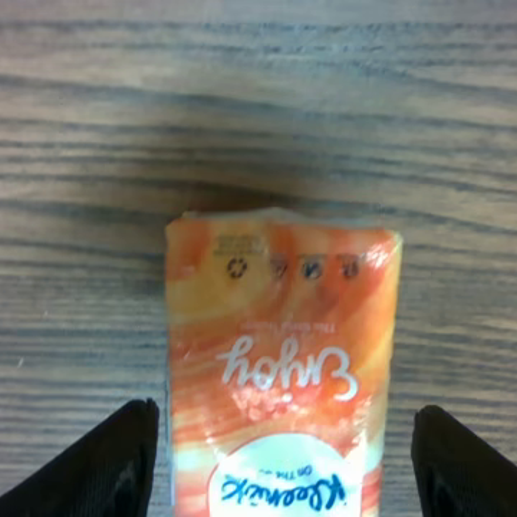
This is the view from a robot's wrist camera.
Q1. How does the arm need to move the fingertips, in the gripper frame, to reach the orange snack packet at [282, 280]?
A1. Left by 0.001 meters, then up by 0.027 meters, then forward by 0.013 meters.

